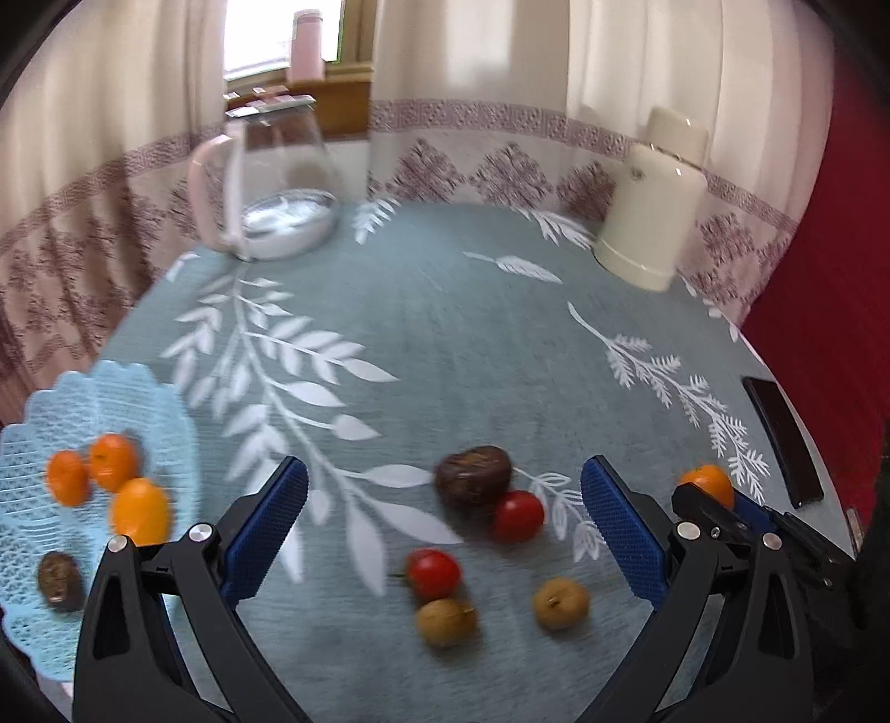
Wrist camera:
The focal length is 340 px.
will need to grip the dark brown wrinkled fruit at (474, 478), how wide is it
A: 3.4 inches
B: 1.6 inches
B
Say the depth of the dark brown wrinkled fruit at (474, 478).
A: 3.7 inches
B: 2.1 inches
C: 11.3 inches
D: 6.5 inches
D
